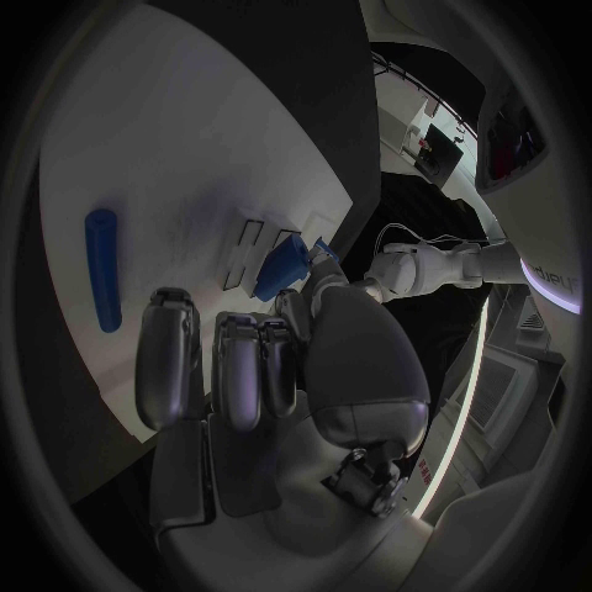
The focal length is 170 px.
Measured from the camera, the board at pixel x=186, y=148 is 0.057 m away.
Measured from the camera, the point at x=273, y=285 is 0.155 m away.
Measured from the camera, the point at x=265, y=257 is 0.151 m away.
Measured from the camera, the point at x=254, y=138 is 0.081 m away.
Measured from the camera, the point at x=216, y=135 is 0.063 m away.
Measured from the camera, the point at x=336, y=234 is 0.360 m away.
